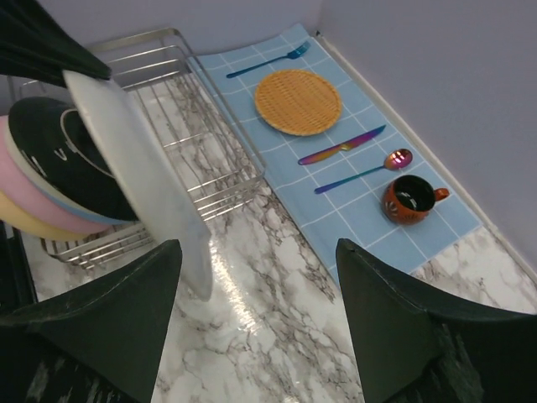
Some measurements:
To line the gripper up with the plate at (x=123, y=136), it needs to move 7.6 cm to the left.
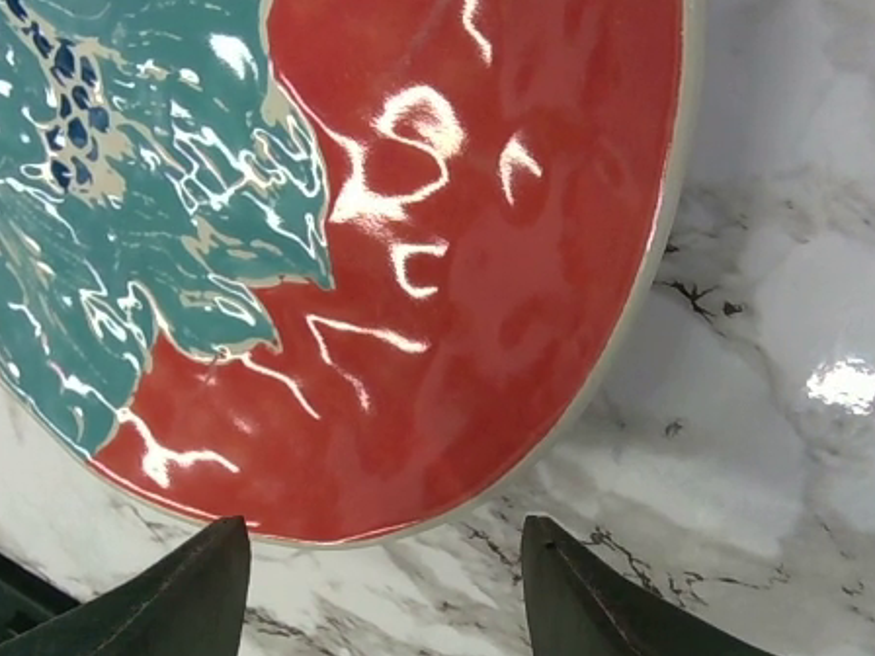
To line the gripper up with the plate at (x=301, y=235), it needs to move 2.0 cm to the left.
